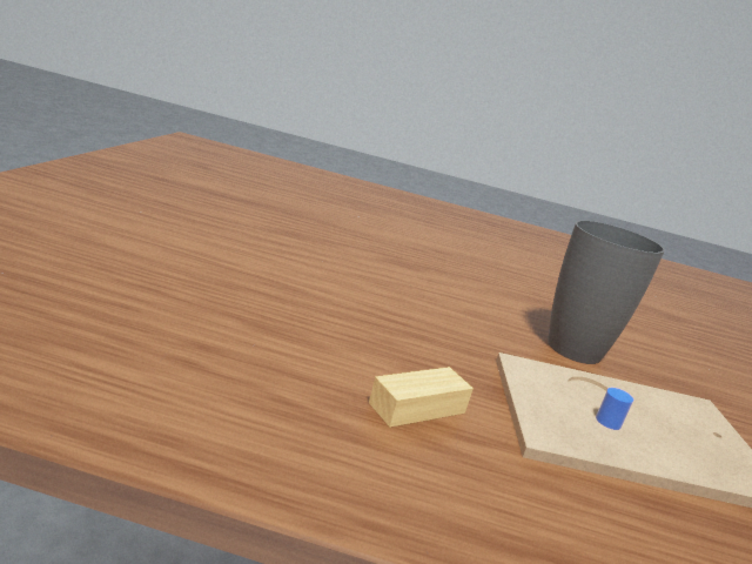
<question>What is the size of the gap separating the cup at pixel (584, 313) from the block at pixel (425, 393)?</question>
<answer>182mm</answer>
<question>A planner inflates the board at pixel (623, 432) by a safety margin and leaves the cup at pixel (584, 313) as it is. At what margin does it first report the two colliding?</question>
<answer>37mm</answer>
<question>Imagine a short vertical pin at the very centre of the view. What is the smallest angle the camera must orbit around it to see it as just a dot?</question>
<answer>69°</answer>
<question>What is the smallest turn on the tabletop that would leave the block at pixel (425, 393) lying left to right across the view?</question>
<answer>31°</answer>
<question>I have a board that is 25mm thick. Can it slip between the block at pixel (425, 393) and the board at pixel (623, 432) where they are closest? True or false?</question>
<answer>True</answer>
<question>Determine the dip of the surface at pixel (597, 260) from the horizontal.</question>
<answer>89°</answer>
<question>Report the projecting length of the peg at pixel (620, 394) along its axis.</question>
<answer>28mm</answer>
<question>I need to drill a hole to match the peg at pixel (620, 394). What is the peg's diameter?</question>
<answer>22mm</answer>
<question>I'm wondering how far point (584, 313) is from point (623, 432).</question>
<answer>143mm</answer>
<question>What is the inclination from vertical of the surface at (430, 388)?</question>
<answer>88°</answer>
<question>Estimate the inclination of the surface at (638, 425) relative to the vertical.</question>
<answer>90°</answer>
